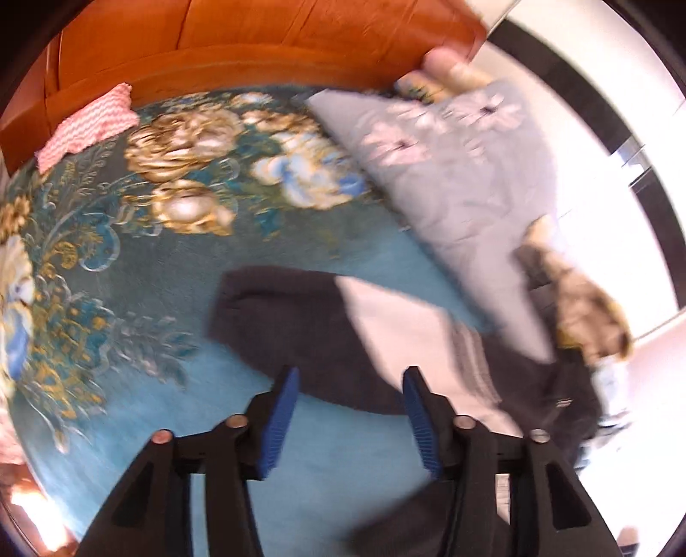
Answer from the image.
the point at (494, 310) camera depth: 37.7 centimeters
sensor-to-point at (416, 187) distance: 38.5 centimeters
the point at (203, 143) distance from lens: 32.2 centimeters
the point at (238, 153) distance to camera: 34.4 centimeters
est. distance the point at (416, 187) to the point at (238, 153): 29.0 centimeters
